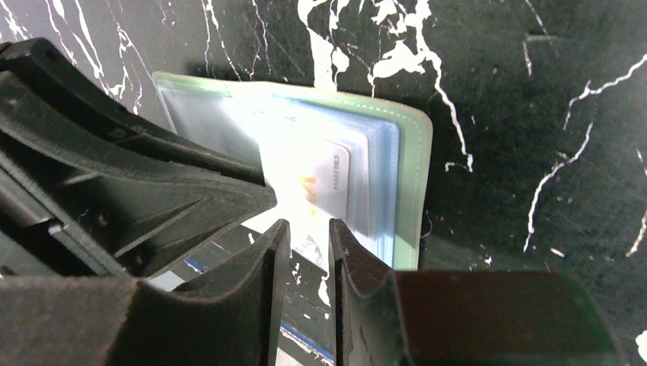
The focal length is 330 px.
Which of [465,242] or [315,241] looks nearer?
[465,242]

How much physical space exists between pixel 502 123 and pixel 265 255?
87 mm

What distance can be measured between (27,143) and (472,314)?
13.7 cm

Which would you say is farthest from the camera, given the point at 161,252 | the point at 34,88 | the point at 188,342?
the point at 161,252

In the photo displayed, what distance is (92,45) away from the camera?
0.752 ft

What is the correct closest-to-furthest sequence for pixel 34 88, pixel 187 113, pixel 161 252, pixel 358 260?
pixel 358 260, pixel 34 88, pixel 161 252, pixel 187 113

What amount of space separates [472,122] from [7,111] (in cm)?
14.9

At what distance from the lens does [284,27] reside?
0.133 meters

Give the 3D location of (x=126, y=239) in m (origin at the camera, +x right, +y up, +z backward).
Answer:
(-0.090, -0.024, -0.149)

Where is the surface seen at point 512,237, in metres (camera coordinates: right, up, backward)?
(0.073, -0.020, -0.127)

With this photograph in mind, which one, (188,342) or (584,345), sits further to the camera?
(188,342)

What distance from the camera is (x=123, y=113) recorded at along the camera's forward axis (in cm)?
15.2

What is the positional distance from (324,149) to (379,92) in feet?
0.107

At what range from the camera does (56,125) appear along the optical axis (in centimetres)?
11.6

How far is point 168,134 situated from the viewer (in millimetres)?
162

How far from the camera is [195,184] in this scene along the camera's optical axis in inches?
6.01

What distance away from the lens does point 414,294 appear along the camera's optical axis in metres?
0.037

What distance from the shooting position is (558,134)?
0.326ft

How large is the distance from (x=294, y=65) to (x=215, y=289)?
0.339 feet

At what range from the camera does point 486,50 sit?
0.098 meters

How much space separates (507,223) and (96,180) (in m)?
0.164

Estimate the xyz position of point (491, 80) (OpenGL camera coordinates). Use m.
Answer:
(0.052, 0.033, -0.102)

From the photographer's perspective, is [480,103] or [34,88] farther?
[34,88]
